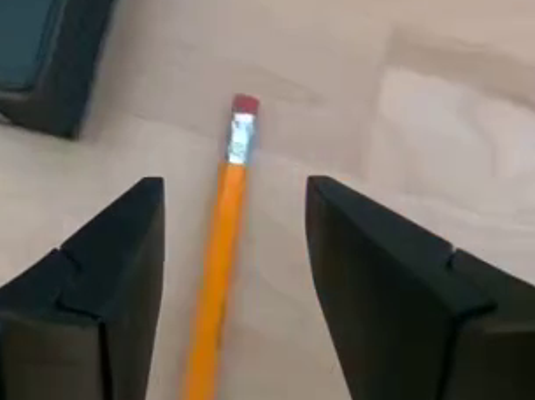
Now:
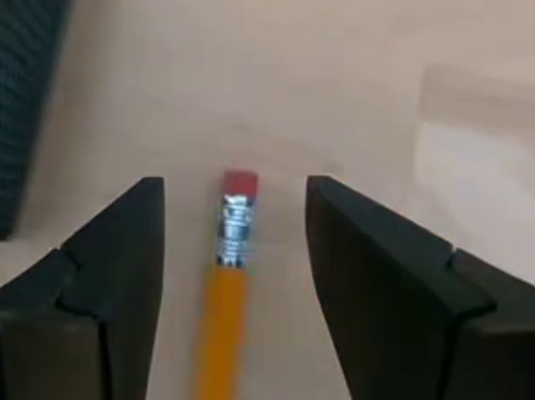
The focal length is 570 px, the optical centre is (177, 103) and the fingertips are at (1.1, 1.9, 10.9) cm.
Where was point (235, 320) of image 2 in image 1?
[238, 204]
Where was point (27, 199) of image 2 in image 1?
[89, 112]
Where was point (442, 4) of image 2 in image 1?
out of view
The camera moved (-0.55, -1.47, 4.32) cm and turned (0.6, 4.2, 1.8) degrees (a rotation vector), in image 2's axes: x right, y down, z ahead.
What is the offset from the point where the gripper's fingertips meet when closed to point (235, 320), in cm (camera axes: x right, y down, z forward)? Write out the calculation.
Match in image 1: (238, 204)
Lens distortion: small
Without the rotation = (238, 204) rotated by (-0.6, -4.2, -1.8) degrees = (199, 208)
Parallax in y = 208 - 320 = -112 px
Pixels from centre = 208 - 103 = 105 px
Depth = (focal length × move down - pixels from centre × move ahead) / parallax = (570 × (-1.47) - 105 × 4.32) / (-112) = (-837.9 - 453.6) / (-112) = -1291.5 / (-112) = 11.5 cm
Right of the camera = (x - centre x) × depth / focal length = (235 - 177) × 11.5 / 570 = 1.2 cm
Down from the camera = (y - centre y) × depth / focal length = (320 - 103) × 11.5 / 570 = 4.4 cm
Offset = (right, down, depth) - fingertips = (1.2, 4.4, 11.5) - (1.1, 1.9, 10.9) = (0.1, 2.5, 0.6) cm
Between the fingers? no
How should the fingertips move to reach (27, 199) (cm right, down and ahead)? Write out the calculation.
Match in image 1: (89, 112)
Lens distortion: small
Without the rotation = (89, 112) rotated by (-0.6, -4.2, -1.8) degrees = (46, 122)
Parallax in y = 122 - 199 = -77 px
Pixels from centre = 122 - 103 = 19 px
Depth = (focal length × move down - pixels from centre × move ahead) / parallax = (570 × (-1.47) - 19 × 4.32) / (-77) = (-837.9 - 82.08) / (-77) = -919.98 / (-77) = 11.9 cm
Right of the camera = (x - centre x) × depth / focal length = (27 - 177) × 11.9 / 570 = -3.1 cm
Down from the camera = (y - centre y) × depth / focal length = (199 - 103) × 11.9 / 570 = 2.0 cm
Offset = (right, down, depth) - fingertips = (-3.1, 2.0, 11.9) - (1.1, 1.9, 10.9) = (-4.2, 0.1, 1.0) cm
Between the fingers? maybe
